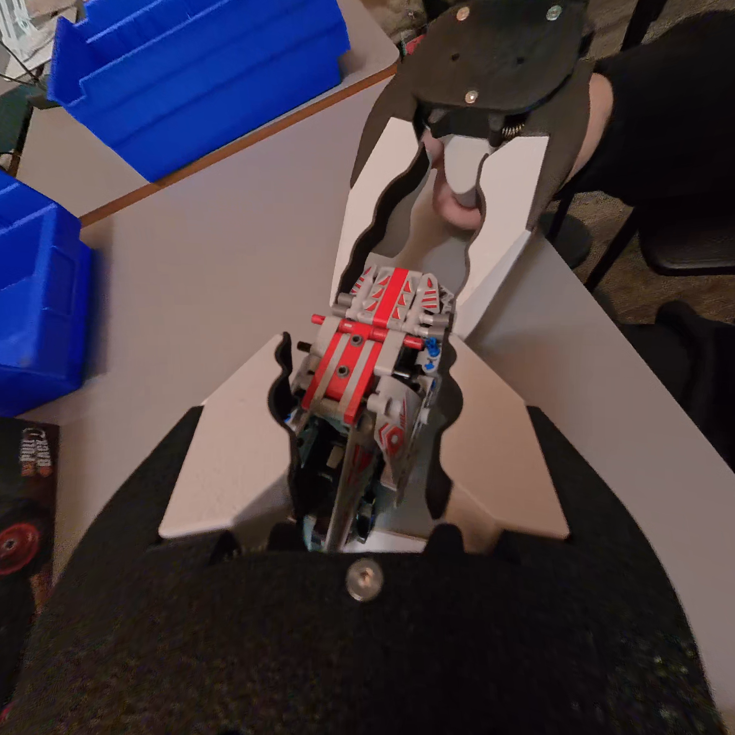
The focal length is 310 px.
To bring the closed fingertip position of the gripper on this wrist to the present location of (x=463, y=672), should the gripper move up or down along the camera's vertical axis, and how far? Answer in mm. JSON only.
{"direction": "down", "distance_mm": 55}

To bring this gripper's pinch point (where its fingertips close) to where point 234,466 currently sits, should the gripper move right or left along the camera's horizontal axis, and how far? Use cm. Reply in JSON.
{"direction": "left", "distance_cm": 3.2}

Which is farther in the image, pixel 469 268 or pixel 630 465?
pixel 630 465

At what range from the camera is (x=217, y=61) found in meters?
0.31

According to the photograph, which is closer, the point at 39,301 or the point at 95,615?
the point at 95,615

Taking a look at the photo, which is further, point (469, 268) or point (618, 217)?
point (618, 217)

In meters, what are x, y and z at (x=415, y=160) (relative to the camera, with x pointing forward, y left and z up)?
(0.155, -0.024, 0.104)

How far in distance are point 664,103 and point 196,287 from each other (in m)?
0.38

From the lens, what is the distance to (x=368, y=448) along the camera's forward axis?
0.14 m

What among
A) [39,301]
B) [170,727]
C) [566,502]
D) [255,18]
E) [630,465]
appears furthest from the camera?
[255,18]

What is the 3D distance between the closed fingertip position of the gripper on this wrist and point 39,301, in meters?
0.31

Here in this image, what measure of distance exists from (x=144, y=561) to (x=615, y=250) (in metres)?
0.89

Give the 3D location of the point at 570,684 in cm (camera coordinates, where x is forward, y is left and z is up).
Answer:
(4.0, -2.6, -4.1)

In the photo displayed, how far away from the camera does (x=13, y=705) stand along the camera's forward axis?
180 mm

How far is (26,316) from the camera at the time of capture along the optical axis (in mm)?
346

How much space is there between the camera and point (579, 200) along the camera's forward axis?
1.09 meters

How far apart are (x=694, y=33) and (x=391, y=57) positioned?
299 mm

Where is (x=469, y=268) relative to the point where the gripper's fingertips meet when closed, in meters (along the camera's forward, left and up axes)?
(-0.007, -0.048, 0.032)

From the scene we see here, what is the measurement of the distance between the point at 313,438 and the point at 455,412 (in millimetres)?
68

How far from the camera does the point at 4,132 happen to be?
1.823 ft

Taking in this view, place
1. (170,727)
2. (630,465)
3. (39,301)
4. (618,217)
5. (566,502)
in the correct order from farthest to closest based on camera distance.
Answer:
(618,217), (39,301), (630,465), (566,502), (170,727)

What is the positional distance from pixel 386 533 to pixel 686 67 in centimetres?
33.0

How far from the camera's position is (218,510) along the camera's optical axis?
6.4cm

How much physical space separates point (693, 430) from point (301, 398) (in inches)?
8.45

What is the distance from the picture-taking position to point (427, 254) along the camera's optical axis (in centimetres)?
25.5

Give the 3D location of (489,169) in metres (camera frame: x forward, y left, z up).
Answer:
(0.142, -0.056, 0.091)

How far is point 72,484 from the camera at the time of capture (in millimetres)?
254
